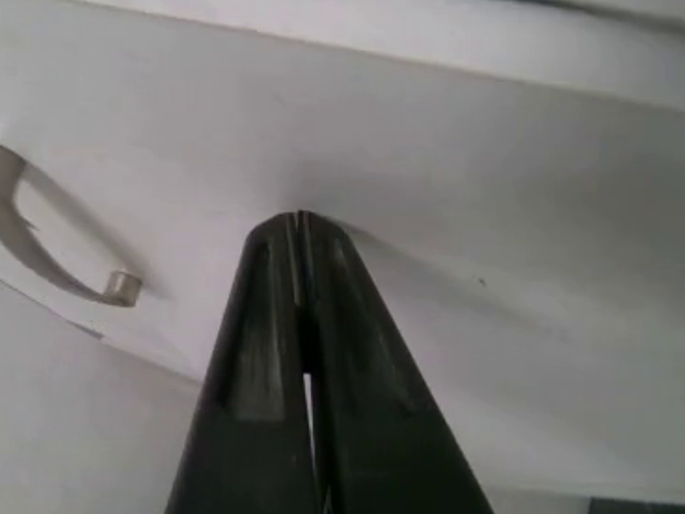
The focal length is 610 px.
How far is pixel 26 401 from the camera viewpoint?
3.021 feet

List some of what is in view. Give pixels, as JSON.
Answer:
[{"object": "handle", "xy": [12, 231]}]

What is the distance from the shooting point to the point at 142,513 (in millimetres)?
869

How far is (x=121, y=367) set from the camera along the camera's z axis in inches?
36.33

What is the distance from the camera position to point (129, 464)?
2.914 ft

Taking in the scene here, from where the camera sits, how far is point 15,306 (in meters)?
0.971

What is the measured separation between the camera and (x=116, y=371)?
924 millimetres
